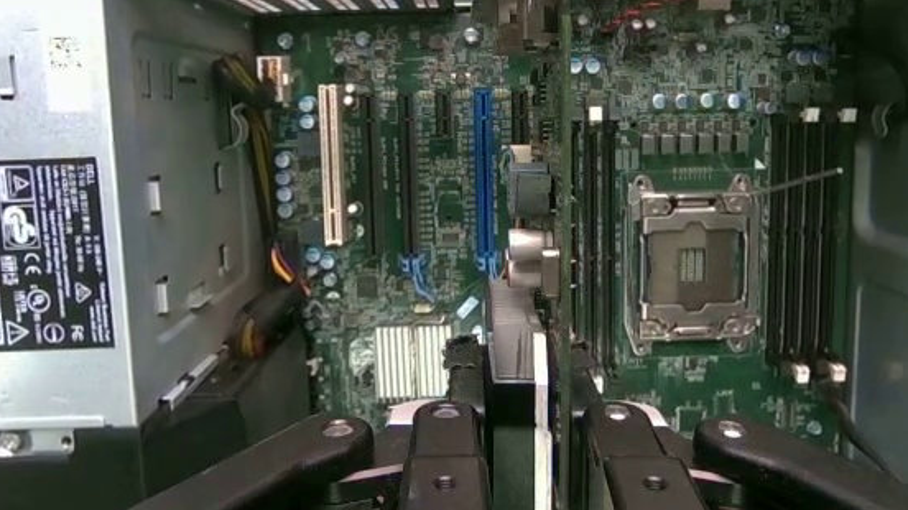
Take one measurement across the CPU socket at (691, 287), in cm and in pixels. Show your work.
Real size ≈ 8.3 cm
Endpoints: (691, 193), (691, 339)
Size in the image = 339 - 193 = 146 px
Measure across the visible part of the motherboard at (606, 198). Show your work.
Real size ≈ 31.7 cm
Endpoints: (275, 194), (847, 201)
Size in the image = sqrt((847 - 275)^2 + (201 - 194)^2) = 572 px
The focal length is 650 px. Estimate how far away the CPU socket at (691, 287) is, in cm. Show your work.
Distance from the camera = focal length * real size / size in the image = 650 * 8.3 / 146 = 37.0 cm
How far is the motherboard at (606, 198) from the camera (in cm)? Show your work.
Distance from the camera = focal length * real size / size in the image = 650 * 31.7 / 572 = 36.0 cm
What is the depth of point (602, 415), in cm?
11.3
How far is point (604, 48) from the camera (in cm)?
35.1
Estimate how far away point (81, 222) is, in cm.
21.1
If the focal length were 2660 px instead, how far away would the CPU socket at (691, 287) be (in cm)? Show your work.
Distance from the camera = focal length * real size / size in the image = 2660 * 8.3 / 146 = 151.2 cm
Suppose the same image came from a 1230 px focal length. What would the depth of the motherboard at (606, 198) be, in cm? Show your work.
Distance from the camera = focal length * real size / size in the image = 1230 * 31.7 / 572 = 68.2 cm
